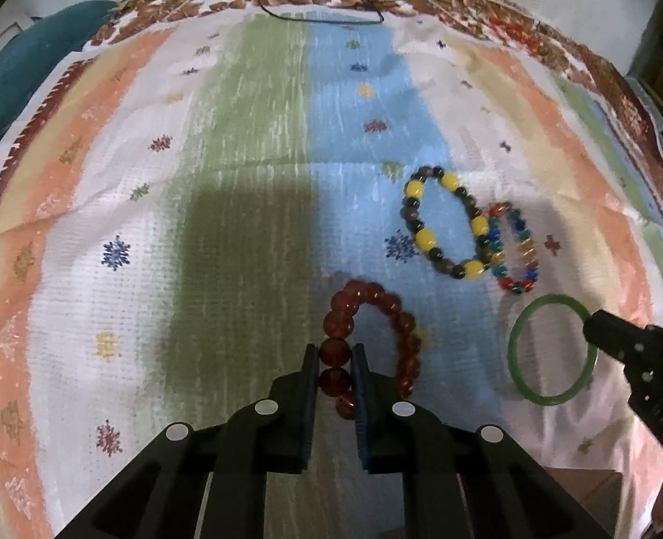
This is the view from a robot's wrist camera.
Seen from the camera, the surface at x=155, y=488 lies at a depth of 4 centimetres.
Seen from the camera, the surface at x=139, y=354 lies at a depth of 13 centimetres.
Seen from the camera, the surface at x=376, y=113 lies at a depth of 23 centimetres.
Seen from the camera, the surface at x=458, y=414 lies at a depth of 14 centimetres.
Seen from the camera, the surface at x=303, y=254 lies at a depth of 17 centimetres.
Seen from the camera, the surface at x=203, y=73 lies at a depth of 24 centimetres.
